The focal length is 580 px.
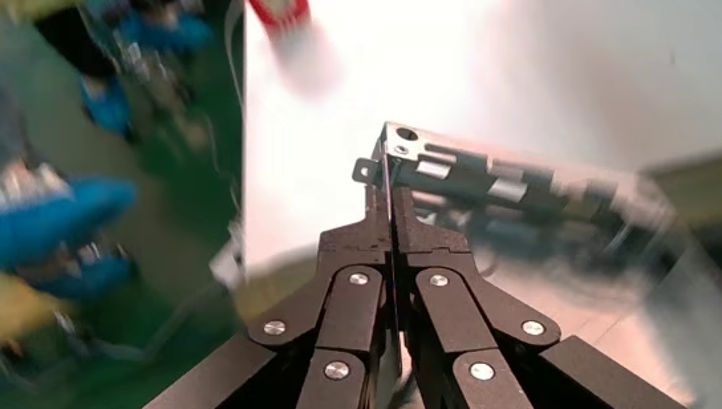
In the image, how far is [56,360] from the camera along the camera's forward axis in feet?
4.718

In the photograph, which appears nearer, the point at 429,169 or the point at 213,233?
the point at 429,169

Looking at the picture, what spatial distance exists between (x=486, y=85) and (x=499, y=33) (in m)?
0.073

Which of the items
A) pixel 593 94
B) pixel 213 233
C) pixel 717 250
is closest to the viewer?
pixel 717 250

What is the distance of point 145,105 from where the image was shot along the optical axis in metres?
1.943

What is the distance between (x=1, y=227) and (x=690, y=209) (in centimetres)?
96.7

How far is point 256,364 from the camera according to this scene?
3.61 inches

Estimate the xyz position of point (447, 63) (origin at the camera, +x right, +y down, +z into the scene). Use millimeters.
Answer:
(86, -141, 577)

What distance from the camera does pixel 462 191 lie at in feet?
0.649

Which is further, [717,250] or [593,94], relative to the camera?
[593,94]

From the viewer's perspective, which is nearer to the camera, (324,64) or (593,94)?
(593,94)

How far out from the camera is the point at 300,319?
0.104 metres

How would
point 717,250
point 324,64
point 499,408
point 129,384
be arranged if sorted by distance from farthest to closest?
point 129,384 → point 324,64 → point 717,250 → point 499,408

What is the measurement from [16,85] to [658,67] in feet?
8.124

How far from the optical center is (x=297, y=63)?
63.5 cm

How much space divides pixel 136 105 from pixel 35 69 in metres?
0.695

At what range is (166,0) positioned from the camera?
1767 millimetres

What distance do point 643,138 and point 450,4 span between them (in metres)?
0.266

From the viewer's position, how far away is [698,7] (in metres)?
0.525

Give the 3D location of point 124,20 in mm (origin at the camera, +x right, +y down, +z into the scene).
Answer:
(-724, -562, 1740)

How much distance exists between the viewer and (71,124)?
6.638ft

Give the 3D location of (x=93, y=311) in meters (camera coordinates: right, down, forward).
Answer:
(-0.700, 0.279, 1.499)

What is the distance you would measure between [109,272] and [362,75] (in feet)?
3.295
